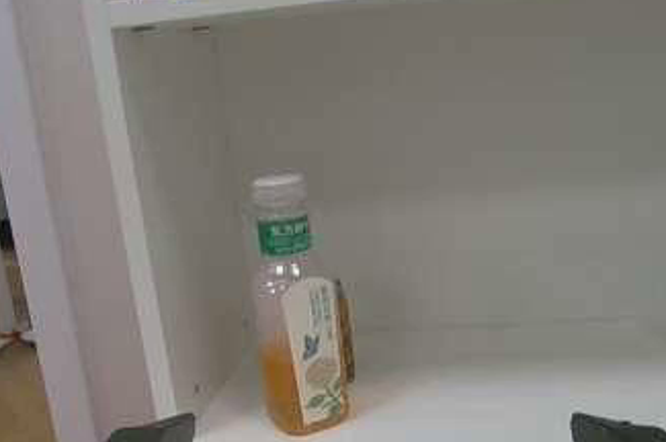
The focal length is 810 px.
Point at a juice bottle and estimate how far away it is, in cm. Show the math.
Pixel: (296, 314)
Opposite edges: (280, 174), (311, 432)
Apparent size = √((311 − 280)² + (432 − 174)²) = 260 px
Physical size ≈ 20.5 cm
Depth = focal length × physical size ÷ apparent size = 810 × 20.5 ÷ 260 = 63.9 cm
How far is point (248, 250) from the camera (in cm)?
85.3
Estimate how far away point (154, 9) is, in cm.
56.2
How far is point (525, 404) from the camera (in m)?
0.655
